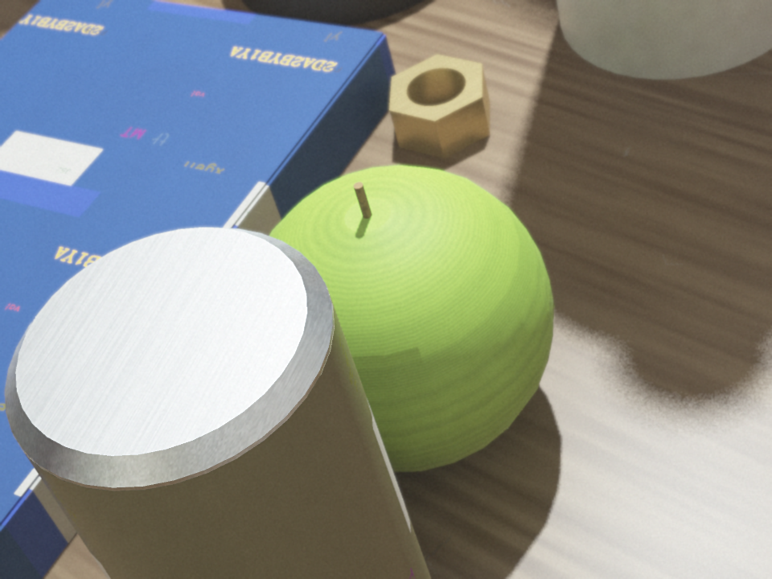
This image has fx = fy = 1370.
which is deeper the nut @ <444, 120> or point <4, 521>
nut @ <444, 120>

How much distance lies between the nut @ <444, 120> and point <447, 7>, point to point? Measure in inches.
3.5

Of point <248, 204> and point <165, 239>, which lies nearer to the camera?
point <165, 239>

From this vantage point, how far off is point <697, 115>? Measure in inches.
18.0

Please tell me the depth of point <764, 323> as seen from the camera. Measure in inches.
15.4

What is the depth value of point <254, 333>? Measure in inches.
10.1

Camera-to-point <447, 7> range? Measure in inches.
21.0

